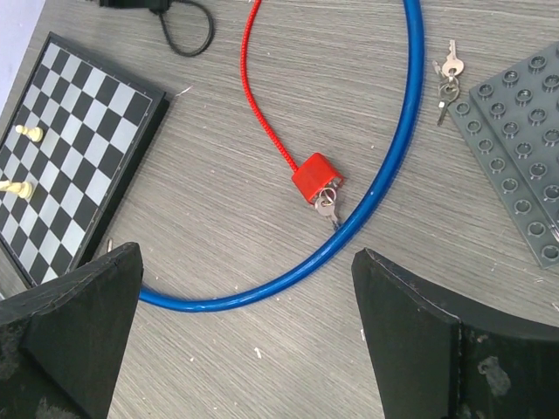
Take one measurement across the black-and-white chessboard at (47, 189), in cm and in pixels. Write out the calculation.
Physical span: about 30.5 cm
Edges: (12, 260), (110, 67)
Span in pixels = sqrt((110 - 12)^2 + (260 - 67)^2) = 216 px
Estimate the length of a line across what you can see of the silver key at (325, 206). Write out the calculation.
Physical span: about 2.7 cm
Edges: (318, 198), (339, 222)
Span in pixels = sqrt((339 - 318)^2 + (222 - 198)^2) = 32 px
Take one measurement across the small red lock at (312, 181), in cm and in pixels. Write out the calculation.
Physical span: about 3.3 cm
Edges: (300, 192), (331, 166)
Span in pixels = sqrt((331 - 300)^2 + (192 - 166)^2) = 40 px
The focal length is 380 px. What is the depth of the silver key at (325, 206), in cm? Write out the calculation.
Distance from the camera = focal length * physical span / span in pixels = 380 * 2.7 / 32 = 32.1 cm
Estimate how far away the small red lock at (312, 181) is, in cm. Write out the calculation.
Distance from the camera = focal length * physical span / span in pixels = 380 * 3.3 / 40 = 31.4 cm
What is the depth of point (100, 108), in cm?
48.4
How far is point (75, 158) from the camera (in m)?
0.495
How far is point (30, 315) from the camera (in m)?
0.078
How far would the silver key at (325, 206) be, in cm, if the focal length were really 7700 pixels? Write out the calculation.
Distance from the camera = focal length * physical span / span in pixels = 7700 * 2.7 / 32 = 649.7 cm
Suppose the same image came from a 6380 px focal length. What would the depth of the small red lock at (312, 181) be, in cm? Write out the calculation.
Distance from the camera = focal length * physical span / span in pixels = 6380 * 3.3 / 40 = 526.4 cm
